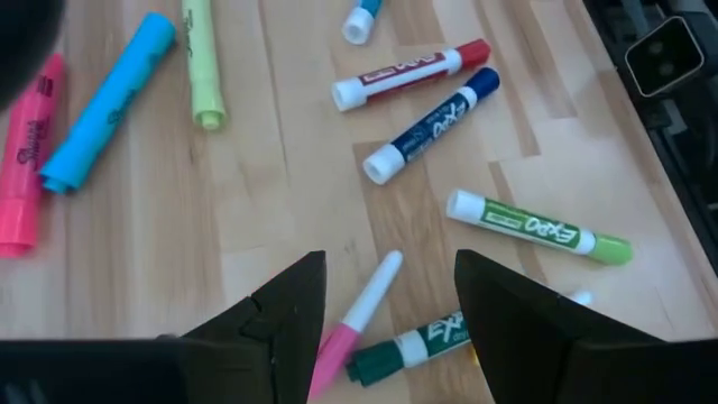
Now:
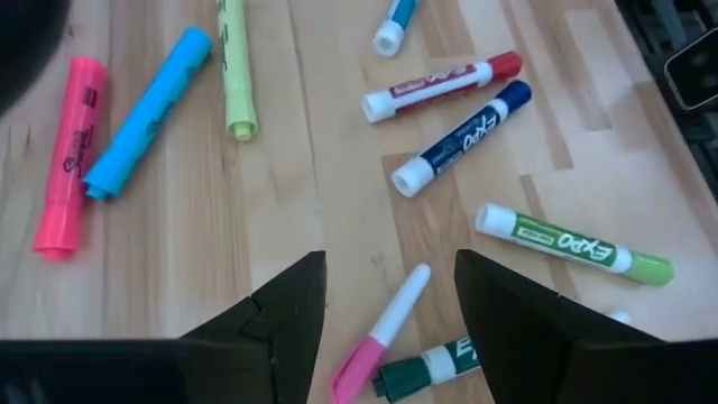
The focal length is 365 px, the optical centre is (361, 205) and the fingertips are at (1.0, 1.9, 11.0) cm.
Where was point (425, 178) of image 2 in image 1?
[396, 166]
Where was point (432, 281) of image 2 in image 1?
[404, 267]
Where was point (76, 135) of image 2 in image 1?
[31, 125]
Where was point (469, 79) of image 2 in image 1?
[439, 66]
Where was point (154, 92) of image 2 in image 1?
[115, 80]
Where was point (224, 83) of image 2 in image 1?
[190, 71]
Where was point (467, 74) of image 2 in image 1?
[436, 62]
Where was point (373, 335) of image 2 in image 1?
[346, 322]
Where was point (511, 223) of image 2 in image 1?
[480, 209]
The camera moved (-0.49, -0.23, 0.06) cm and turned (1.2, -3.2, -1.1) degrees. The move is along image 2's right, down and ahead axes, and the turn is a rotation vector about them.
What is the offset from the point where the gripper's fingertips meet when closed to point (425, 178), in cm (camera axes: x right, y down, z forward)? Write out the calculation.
Same point in image 1: (396, 166)
Lens distortion: small
With the camera's turn undone = (396, 166) rotated by (-1.2, 3.2, 1.1) degrees = (417, 174)
Parallax in x = 417 - 425 = -8 px, too small to triangulate
Depth by eye ~ 21.7 cm
Right of the camera = (x - centre x) * depth / focal length = (425 - 361) * 21.7 / 365 = 3.8 cm
Down from the camera = (y - centre y) * depth / focal length = (178 - 205) * 21.7 / 365 = -1.6 cm
From the fingertips = (right, down, depth) - fingertips = (3.8, -1.6, 21.7) - (1.0, 1.9, 11.0) = (2.8, -3.5, 10.7) cm
Between the fingers? no
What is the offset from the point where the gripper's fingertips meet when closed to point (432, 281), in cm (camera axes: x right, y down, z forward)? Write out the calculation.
Same point in image 1: (404, 267)
Lens distortion: small
With the camera's turn undone = (404, 267) rotated by (-1.2, 3.2, 1.1) degrees = (424, 276)
Parallax in x = 424 - 432 = -8 px, too small to triangulate
Depth by eye ~ 21.2 cm
Right of the camera = (x - centre x) * depth / focal length = (432 - 361) * 21.2 / 365 = 4.1 cm
Down from the camera = (y - centre y) * depth / focal length = (281 - 205) * 21.2 / 365 = 4.4 cm
From the fingertips = (right, down, depth) - fingertips = (4.1, 4.4, 21.2) - (1.0, 1.9, 11.0) = (3.1, 2.5, 10.2) cm
Between the fingers? no
